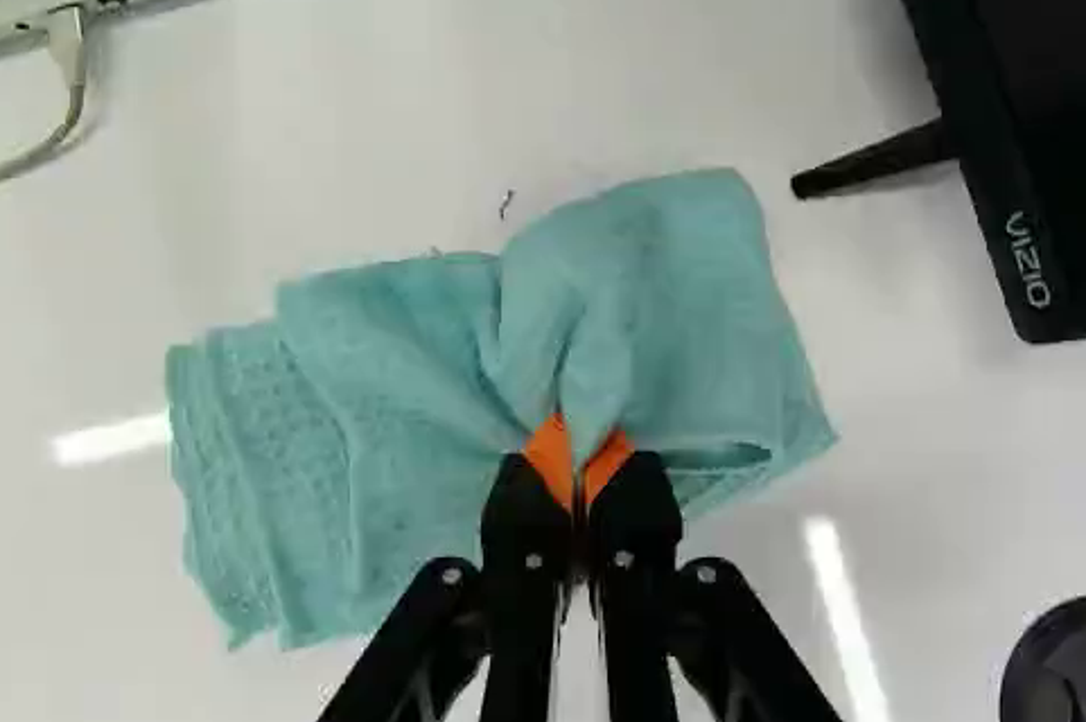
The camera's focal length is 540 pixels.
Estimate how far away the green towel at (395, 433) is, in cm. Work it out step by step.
Actual span ≈ 23.6 cm
Edge pixels: (185, 502), (784, 307)
Span in the image = √((784 − 185)² + (502 − 307)²) = 630 px
Depth = focal length × actual span ÷ span in the image = 540 × 23.6 ÷ 630 = 20.2 cm
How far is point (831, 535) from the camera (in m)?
0.218
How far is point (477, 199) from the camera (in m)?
0.231
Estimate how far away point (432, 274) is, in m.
0.216
